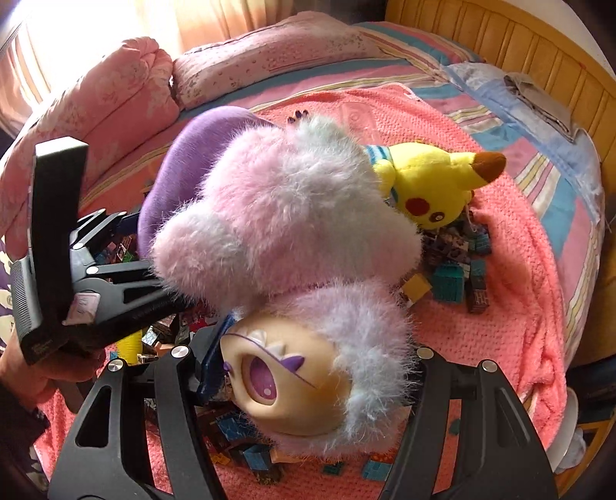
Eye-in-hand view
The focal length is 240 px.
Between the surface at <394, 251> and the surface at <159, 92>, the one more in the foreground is the surface at <394, 251>.
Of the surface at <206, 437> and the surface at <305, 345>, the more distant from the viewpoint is the surface at <206, 437>.
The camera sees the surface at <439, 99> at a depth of 49.0 cm.
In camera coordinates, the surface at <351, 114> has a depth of 41.5 cm.
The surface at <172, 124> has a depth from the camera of 46.7 cm.
